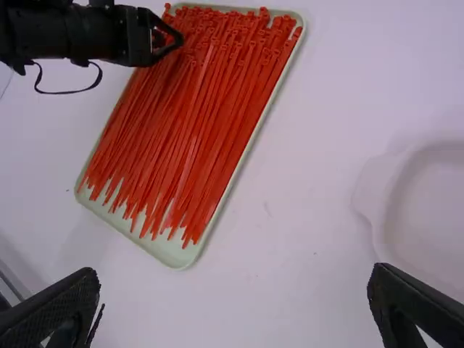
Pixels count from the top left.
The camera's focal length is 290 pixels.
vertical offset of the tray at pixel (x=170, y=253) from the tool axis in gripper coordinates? down: 7 in
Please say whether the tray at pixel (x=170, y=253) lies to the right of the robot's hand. no
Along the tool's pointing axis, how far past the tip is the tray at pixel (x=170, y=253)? roughly 9 in
